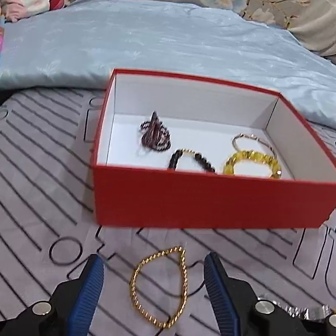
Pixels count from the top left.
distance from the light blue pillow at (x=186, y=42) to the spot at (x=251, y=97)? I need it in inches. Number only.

11.7

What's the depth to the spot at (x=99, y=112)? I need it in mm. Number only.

327

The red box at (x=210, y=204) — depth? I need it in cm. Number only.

19.1

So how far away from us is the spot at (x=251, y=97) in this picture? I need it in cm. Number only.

33.3

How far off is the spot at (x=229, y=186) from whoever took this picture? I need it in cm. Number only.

17.7

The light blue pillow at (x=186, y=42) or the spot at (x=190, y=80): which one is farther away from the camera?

light blue pillow at (x=186, y=42)

